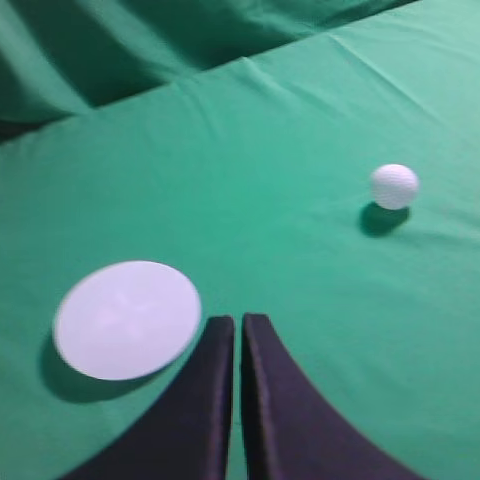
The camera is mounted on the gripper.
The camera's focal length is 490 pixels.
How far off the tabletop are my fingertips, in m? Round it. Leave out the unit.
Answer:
0.21
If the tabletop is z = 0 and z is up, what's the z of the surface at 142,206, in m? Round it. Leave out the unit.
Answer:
0.00
